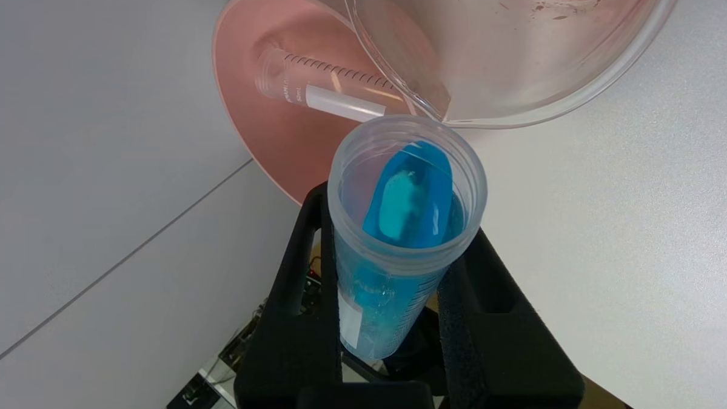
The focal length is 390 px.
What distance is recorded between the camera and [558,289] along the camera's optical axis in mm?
297

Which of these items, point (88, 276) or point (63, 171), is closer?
point (63, 171)

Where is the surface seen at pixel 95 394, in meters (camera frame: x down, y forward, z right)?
(0.207, 0.411, -0.292)

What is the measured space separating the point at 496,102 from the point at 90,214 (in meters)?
0.306

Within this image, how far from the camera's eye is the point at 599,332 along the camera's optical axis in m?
0.301

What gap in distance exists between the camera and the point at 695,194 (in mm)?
198

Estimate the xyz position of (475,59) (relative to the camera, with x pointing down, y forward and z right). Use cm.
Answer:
(-8.2, 22.3, 6.3)

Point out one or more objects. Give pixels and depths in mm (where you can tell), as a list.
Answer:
- red tube [324,91]: 228 mm
- blue tube [408,234]

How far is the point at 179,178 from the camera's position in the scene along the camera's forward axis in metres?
0.355

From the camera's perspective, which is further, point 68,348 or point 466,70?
point 68,348

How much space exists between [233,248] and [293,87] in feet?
1.082

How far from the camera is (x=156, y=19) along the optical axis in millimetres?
256

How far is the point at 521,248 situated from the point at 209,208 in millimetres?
314

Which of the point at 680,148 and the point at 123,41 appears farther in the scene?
the point at 123,41

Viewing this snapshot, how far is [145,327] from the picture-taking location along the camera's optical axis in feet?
1.405

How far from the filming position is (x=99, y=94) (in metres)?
0.248

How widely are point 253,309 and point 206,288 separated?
19.7cm

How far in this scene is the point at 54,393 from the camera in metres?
0.355
